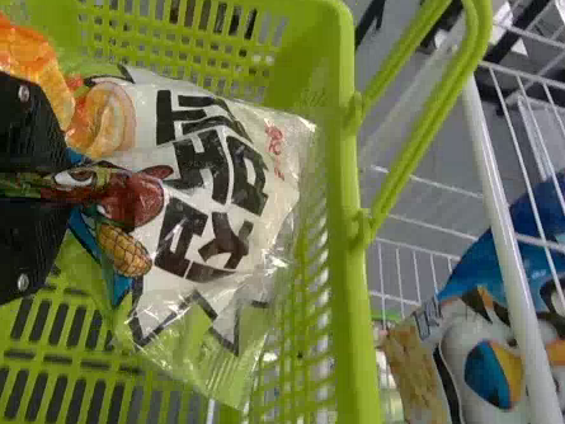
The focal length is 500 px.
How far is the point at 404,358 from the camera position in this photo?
20.86 inches

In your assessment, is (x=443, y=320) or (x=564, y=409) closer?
(x=564, y=409)

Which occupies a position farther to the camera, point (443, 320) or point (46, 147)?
point (443, 320)

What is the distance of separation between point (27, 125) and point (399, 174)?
0.143 metres

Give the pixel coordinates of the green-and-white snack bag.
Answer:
(208, 188)

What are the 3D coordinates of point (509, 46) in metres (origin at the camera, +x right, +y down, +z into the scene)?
(0.922, -0.679, 2.078)

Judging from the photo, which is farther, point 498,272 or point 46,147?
point 498,272

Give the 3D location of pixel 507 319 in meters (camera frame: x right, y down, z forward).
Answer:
(0.188, 0.090, 0.443)

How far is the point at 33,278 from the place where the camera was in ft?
0.497

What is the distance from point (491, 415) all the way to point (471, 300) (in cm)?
9.8

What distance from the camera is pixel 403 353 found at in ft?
1.751

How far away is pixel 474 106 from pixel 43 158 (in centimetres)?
29.7

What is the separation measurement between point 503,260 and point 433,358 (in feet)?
0.743

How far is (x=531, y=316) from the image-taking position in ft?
0.890

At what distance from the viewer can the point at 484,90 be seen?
6.847 feet

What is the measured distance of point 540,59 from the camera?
2.397 meters

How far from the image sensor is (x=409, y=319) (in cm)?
54.4

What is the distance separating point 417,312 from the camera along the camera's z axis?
53.8 centimetres
